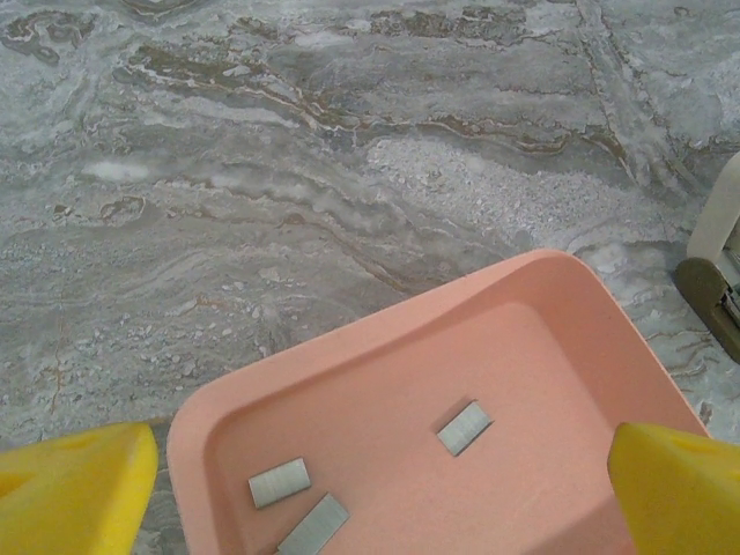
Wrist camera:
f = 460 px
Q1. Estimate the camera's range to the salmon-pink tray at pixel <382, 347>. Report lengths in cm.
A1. 20.6 centimeters

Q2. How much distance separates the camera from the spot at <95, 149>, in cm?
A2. 24.5 centimeters

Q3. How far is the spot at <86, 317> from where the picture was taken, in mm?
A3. 206 millimeters

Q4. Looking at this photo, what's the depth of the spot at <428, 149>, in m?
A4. 0.272 meters

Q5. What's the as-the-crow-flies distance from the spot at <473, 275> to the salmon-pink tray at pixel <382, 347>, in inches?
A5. 2.1 inches

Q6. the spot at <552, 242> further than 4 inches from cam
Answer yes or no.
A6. yes

